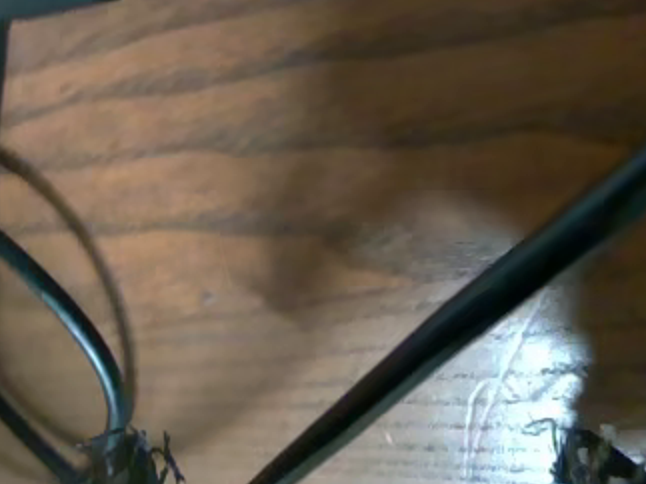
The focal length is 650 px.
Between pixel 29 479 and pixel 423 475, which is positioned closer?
pixel 423 475

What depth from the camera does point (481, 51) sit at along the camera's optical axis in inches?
3.48

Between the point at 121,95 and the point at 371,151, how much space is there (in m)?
0.051

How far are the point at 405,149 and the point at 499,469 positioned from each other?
5.6 cm

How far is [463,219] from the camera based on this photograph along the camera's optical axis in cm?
9.7

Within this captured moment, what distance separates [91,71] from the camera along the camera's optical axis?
0.123 m

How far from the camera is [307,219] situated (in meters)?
0.111

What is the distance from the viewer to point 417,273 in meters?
0.104

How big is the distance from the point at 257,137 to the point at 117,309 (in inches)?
2.22

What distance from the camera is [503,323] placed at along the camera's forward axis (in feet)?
0.326

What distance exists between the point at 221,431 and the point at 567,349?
7.6 cm

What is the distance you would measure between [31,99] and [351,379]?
0.085 metres

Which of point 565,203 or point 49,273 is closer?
point 565,203

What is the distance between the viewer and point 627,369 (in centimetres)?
9.2

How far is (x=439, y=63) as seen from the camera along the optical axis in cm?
9.2

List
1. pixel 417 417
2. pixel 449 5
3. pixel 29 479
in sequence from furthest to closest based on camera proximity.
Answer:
pixel 29 479 > pixel 417 417 > pixel 449 5

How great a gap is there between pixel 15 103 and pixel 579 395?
4.78 inches

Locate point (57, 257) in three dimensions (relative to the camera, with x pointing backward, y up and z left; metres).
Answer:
(-0.146, -0.003, 0.059)

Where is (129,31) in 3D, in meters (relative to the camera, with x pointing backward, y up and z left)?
(-0.116, 0.037, 0.034)

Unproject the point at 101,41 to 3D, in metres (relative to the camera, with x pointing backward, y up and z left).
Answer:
(-0.120, 0.036, 0.040)

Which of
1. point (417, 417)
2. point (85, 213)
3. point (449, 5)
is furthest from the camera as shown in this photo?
point (85, 213)

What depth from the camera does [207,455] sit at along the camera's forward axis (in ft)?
0.470

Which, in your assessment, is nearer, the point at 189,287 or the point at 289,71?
the point at 289,71
